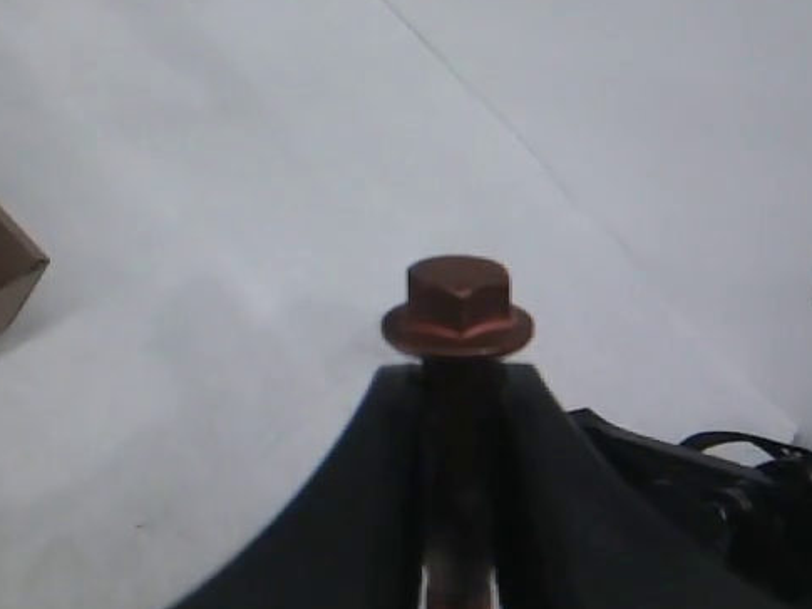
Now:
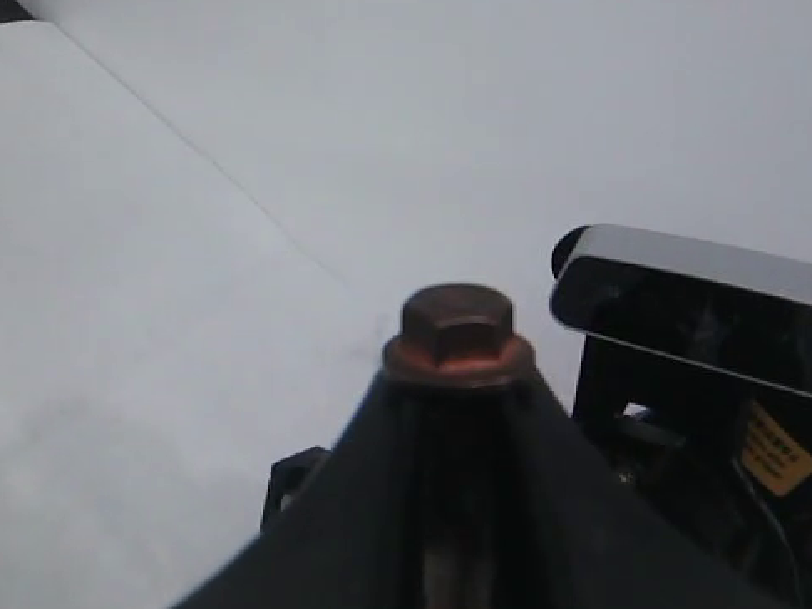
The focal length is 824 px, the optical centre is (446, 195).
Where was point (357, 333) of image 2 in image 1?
[627, 297]
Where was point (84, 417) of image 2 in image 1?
[368, 366]
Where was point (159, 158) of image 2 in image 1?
[434, 99]
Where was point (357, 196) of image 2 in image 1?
[640, 152]
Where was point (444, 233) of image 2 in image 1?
[740, 200]
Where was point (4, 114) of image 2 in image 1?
[297, 52]
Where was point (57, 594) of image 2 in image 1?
hidden
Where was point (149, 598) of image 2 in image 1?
hidden
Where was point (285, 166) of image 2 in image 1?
[562, 114]
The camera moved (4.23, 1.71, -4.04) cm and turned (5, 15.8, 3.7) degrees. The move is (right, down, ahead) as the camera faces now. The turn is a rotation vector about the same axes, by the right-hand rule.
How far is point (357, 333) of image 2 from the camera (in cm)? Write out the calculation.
Match in image 1: (627, 297)
Lens distortion: small
Corrected for the turn = (627, 297) rotated by (-5, -15.8, -3.7) degrees = (406, 364)
Disparity in x = 406 - 357 = 49 px
Pixels from centre = 406 - 446 = -40 px
Depth = (focal length * move right - pixels from centre * move ahead) / disparity = (824 * 4.23 - (-40) * (-4.04)) / 49 = (3485.52 - 161.6) / 49 = 3323.92 / 49 = 67.8 cm
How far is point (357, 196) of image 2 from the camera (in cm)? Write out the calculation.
Match in image 1: (640, 152)
Lens distortion: small
Corrected for the turn = (640, 152) rotated by (-5, -15.8, -3.7) degrees = (408, 220)
Disparity in x = 408 - 357 = 51 px
Pixels from centre = 408 - 446 = -38 px
Depth = (focal length * move right - pixels from centre * move ahead) / disparity = (824 * 4.23 - (-38) * (-4.04)) / 51 = (3485.52 - 153.52) / 51 = 3332 / 51 = 65.3 cm
